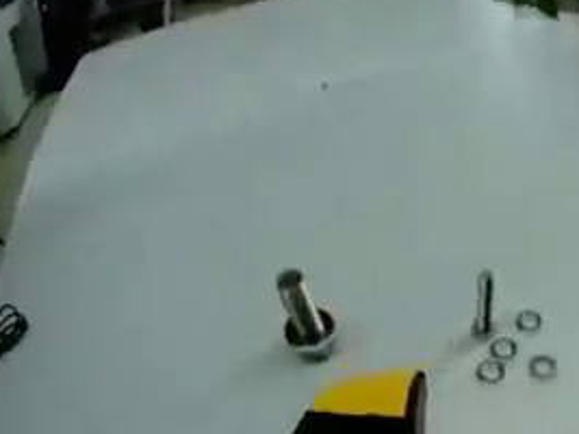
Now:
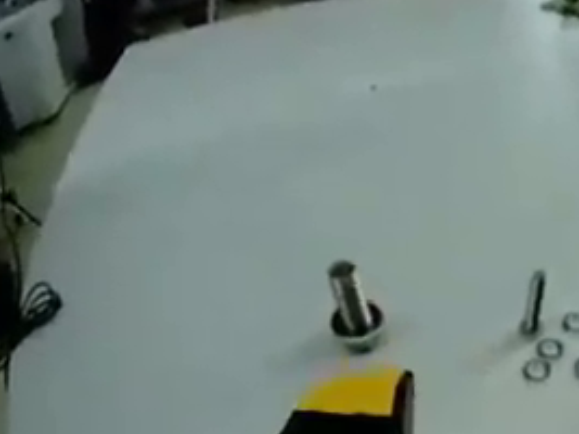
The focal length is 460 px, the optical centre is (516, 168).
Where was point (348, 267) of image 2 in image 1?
[296, 277]
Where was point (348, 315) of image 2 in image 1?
[299, 324]
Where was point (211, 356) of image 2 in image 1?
[173, 371]
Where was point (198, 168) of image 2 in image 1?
[152, 178]
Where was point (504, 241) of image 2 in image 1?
[456, 240]
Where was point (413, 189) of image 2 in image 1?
[364, 190]
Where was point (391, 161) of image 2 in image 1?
[342, 162]
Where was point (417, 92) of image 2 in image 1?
[367, 89]
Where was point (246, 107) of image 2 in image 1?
[198, 113]
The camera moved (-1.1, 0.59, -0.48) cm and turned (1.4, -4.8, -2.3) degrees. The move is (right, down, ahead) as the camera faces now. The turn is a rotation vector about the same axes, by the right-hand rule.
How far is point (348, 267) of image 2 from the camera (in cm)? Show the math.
Same point in image 1: (296, 277)
Lens distortion: too large to triangulate
Estimated depth ≈ 26.1 cm
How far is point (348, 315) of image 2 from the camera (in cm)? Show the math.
Same point in image 1: (299, 324)
Lens distortion: too large to triangulate
Estimated depth ≈ 27.0 cm
